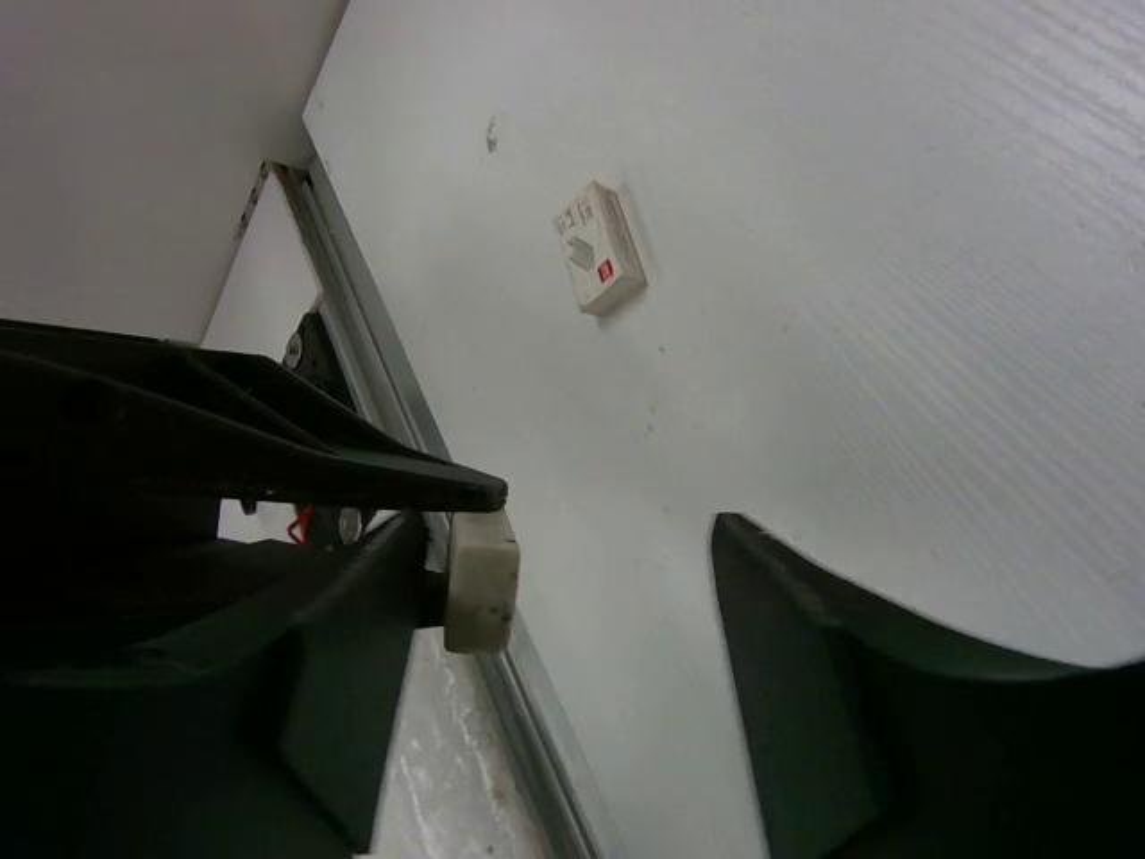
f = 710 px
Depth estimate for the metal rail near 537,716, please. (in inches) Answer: Approx. 13.4 in.
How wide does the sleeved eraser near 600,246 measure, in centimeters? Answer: Approx. 3.2 cm.
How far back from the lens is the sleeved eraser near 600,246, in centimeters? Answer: Approx. 31.7 cm.
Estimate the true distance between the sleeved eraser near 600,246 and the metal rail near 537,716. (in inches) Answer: Approx. 8.9 in.
